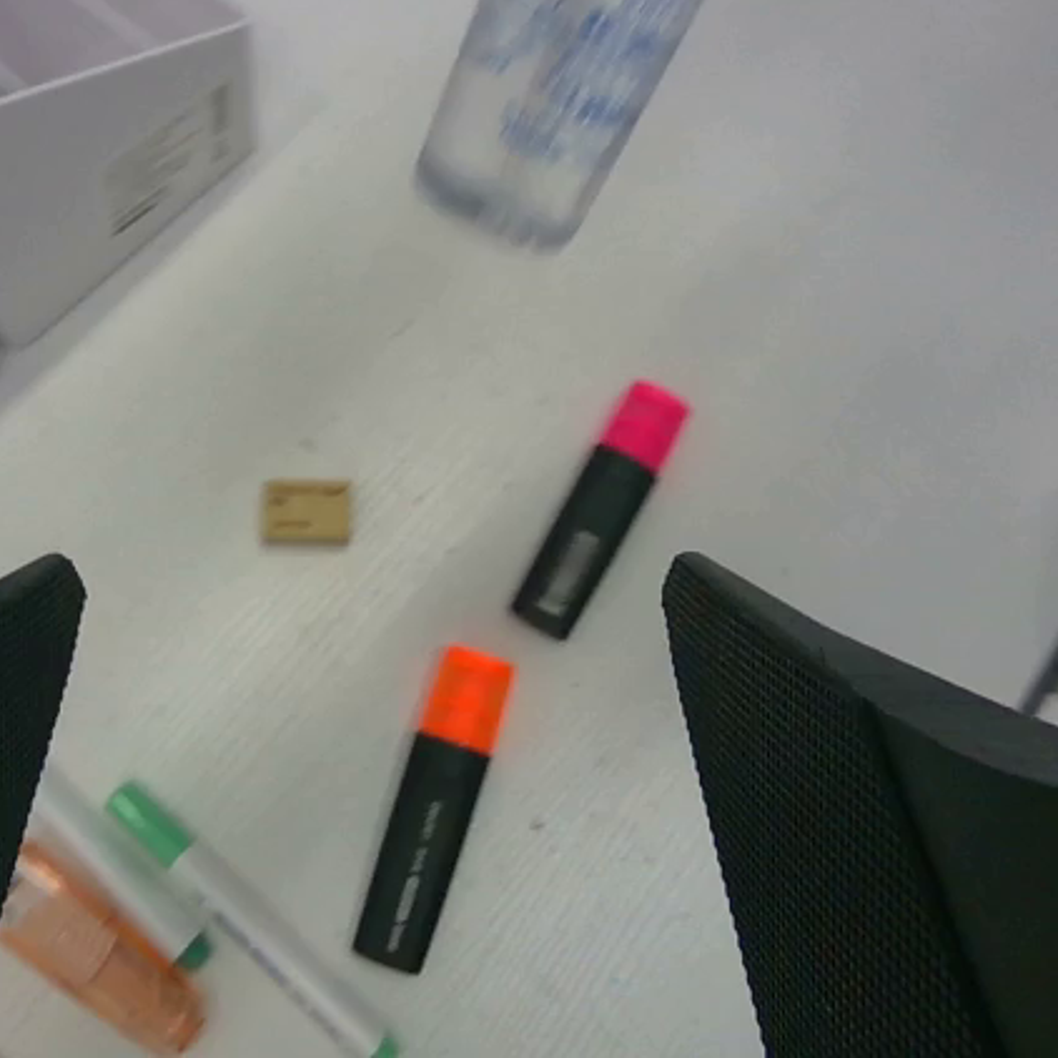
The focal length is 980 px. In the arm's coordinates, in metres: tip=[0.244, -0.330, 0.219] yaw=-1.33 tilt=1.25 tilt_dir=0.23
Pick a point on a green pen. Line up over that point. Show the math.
Green pen: pixel (244, 933)
Spot straight below the gripper: (350, 773)
Offset right in the picture ≈ -0.033 m
Offset up in the picture ≈ -0.051 m
Picture right, in the arm's axes = (cos(yaw), sin(yaw)) = (cos(-1.33), sin(-1.33)) = (0.238, -0.971)
Picture up, in the arm's axes = (-sin(yaw), cos(yaw)) = (0.971, 0.238)
Move = offset right · picture right + offset up · picture up = -0.033 · (0.238, -0.971) + (-0.051) · (0.971, 0.238) = (-0.057, 0.020) m
Goal = tip + move = (0.244, -0.330) + (-0.057, 0.020) = (0.187, -0.310) m
Distance to move = √((-0.057)² + 0.020²) = 0.060 m
Lined up before the move (within 0.02 m)? 0.060 ≥ 0.02, so no
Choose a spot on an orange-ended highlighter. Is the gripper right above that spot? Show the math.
Orange-ended highlighter: pixel (432, 806)
Spot straight below the gripper: (350, 773)
Offset right in the picture ≈ 0.027 m
Offset up in the picture ≈ -0.011 m
Picture right, in the arm's axes = (cos(yaw), sin(yaw)) = (cos(-1.33), sin(-1.33)) = (0.238, -0.971)
Picture up, in the arm's axes = (-sin(yaw), cos(yaw)) = (0.971, 0.238)
Move = offset right · picture right + offset up · picture up = 0.027 · (0.238, -0.971) + (-0.011) · (0.971, 0.238) = (-0.004, -0.029) m
Goal = tip + move = (0.244, -0.330) + (-0.004, -0.029) = (0.240, -0.359) m
Distance to move = √((-0.004)² + (-0.029)²) = 0.029 m
Lined up (within 0.02 m)? 0.029 ≥ 0.02, so no
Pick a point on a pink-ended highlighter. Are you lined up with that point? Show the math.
Pink-ended highlighter: pixel (600, 512)
Spot straight below the gripper: (350, 773)
Offset right in the picture ≈ 0.089 m
Offset up in the picture ≈ 0.091 m
Picture right, in the arm's axes = (cos(yaw), sin(yaw)) = (cos(-1.33), sin(-1.33)) = (0.238, -0.971)
Picture up, in the arm's axes = (-sin(yaw), cos(yaw)) = (0.971, 0.238)
Move = offset right · picture right + offset up · picture up = 0.089 · (0.238, -0.971) + 0.091 · (0.971, 0.238) = (0.110, -0.065) m
Goal = tip + move = (0.244, -0.330) + (0.110, -0.065) = (0.354, -0.395) m
Distance to move = √(0.110² + (-0.065)²) = 0.128 m
Lined up (within 0.02 m)? 0.128 ≥ 0.02, so no
